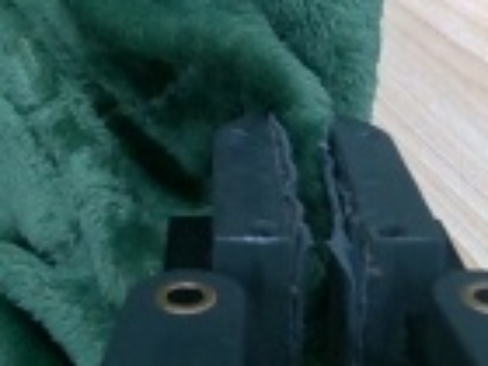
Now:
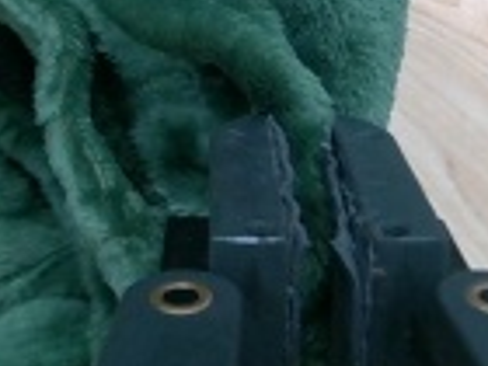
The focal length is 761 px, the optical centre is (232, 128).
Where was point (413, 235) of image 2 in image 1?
on the gripper
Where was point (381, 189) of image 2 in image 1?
on the gripper
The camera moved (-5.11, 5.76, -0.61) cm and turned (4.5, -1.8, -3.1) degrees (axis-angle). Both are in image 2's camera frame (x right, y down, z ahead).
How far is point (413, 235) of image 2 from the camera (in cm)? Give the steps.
In image 1: it moves with the camera, so can't triangulate
Estimated depth ≈ 7.6 cm
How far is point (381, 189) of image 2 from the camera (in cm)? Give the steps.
In image 1: it moves with the camera, so can't triangulate
Estimated depth ≈ 8.5 cm
